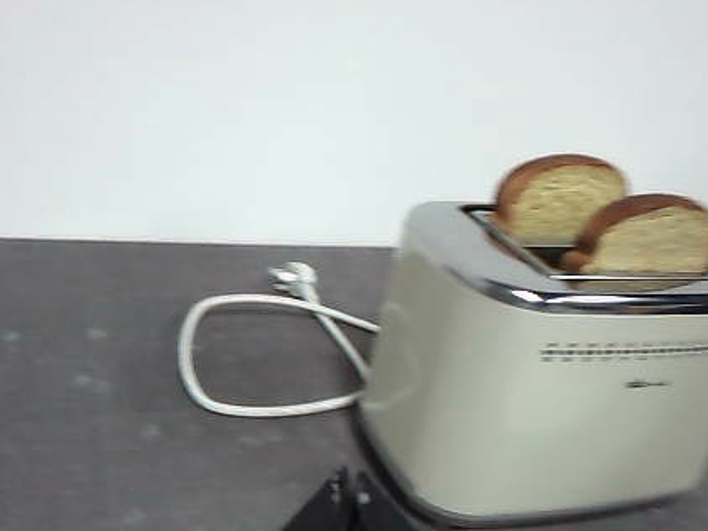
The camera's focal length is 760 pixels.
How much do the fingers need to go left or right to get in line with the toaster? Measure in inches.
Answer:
Around 4.2 inches right.
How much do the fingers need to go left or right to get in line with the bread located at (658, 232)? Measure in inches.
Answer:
Around 7.2 inches right.
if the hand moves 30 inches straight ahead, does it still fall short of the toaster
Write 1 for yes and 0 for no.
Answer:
0
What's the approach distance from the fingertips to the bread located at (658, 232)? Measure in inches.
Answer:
Approx. 13.1 inches.
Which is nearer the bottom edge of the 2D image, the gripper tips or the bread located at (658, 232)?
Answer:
The gripper tips are closer to the bottom edge than the bread located at (658, 232).
